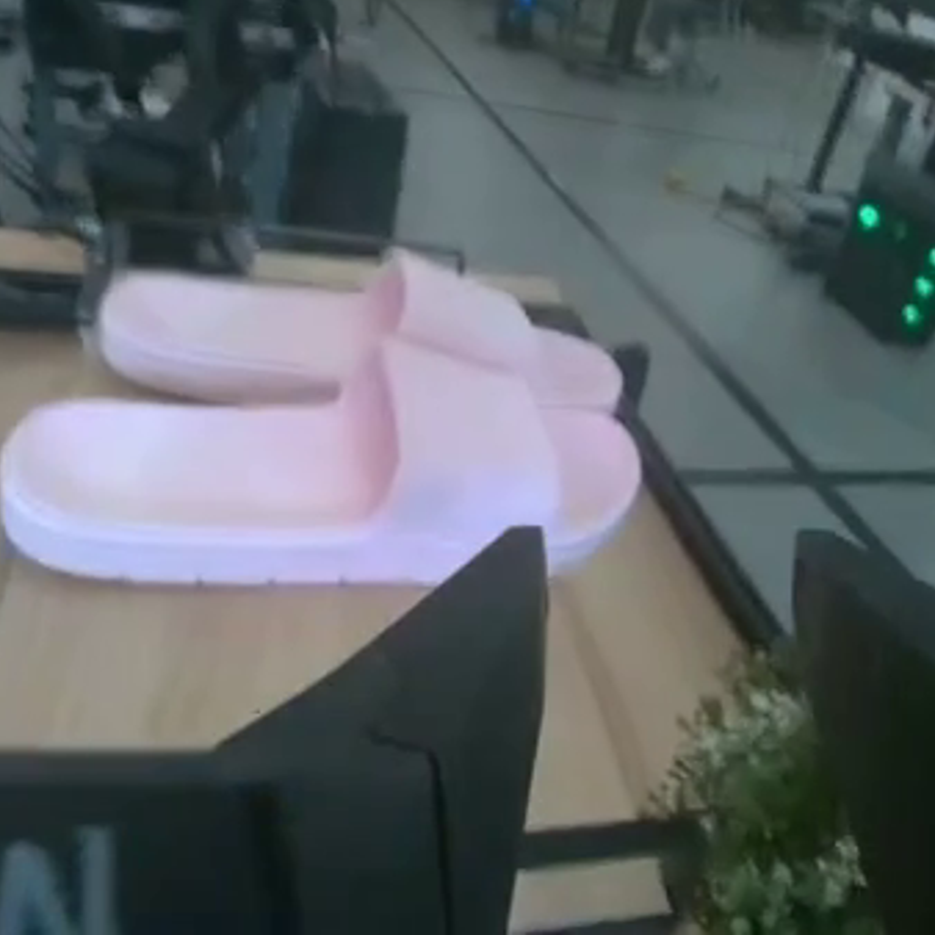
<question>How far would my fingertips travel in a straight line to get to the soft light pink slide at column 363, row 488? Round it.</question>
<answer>10 inches.</answer>
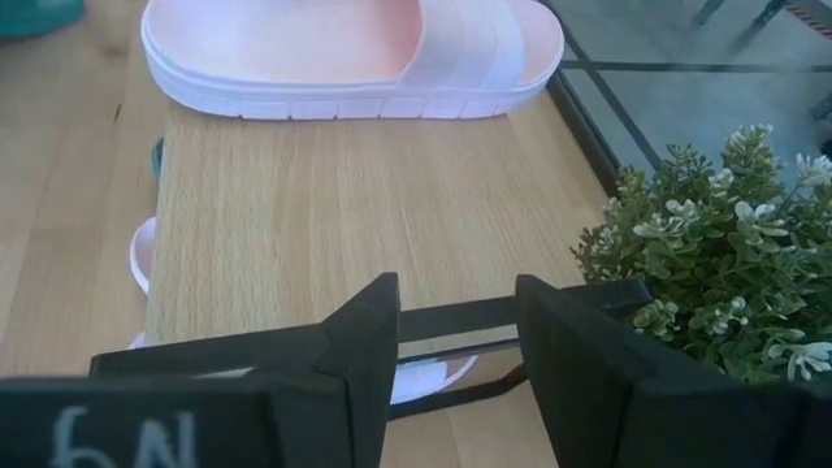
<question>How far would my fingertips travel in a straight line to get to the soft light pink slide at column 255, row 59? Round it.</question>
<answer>7 inches.</answer>
